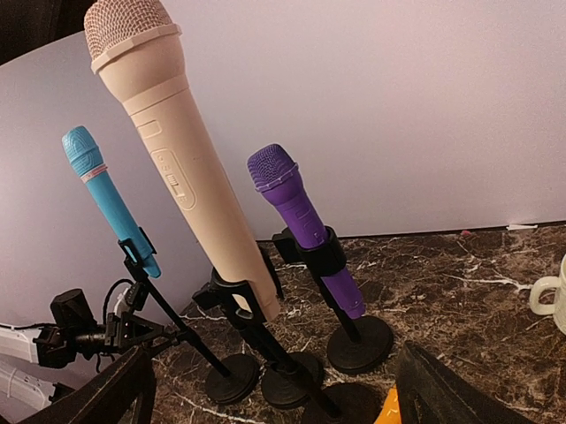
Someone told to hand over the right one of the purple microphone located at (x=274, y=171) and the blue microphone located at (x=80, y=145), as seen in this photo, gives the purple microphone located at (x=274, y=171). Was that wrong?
no
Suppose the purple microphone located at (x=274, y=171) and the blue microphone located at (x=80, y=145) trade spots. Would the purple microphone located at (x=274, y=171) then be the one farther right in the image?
no
